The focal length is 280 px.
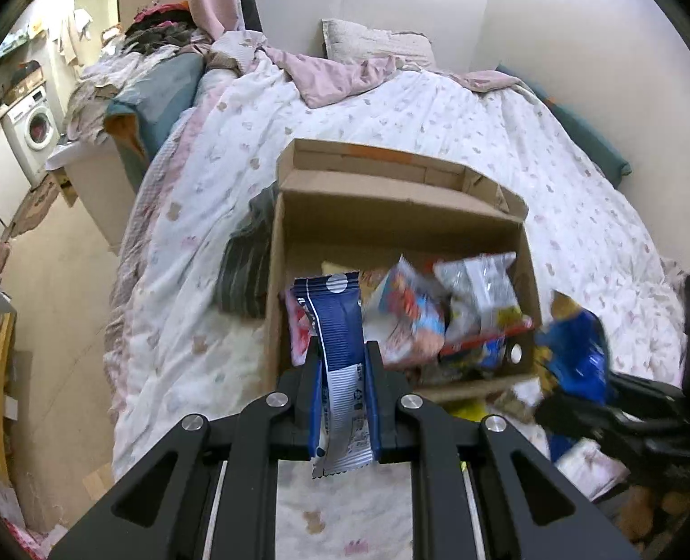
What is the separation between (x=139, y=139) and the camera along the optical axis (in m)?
0.30

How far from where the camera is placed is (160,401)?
24.6 centimetres

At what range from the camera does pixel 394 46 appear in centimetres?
106.0

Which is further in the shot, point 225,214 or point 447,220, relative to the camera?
point 225,214

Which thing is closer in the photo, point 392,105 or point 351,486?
point 351,486

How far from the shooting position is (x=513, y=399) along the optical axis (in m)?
0.27

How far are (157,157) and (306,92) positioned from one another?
0.48m

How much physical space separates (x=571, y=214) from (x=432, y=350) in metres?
0.64

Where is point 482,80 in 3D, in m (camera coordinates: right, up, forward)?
(0.612, 0.880, 0.876)

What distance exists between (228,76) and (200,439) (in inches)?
30.00

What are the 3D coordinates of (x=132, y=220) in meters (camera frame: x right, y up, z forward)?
(-0.339, 0.095, 0.341)

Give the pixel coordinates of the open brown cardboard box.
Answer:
[278,277]

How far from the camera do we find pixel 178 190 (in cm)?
33.6

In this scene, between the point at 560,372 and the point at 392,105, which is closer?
the point at 560,372

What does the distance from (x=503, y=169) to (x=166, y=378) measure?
0.77 metres

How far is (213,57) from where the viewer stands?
1.648ft

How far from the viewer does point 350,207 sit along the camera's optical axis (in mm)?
268

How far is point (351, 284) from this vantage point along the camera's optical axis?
12.0 centimetres
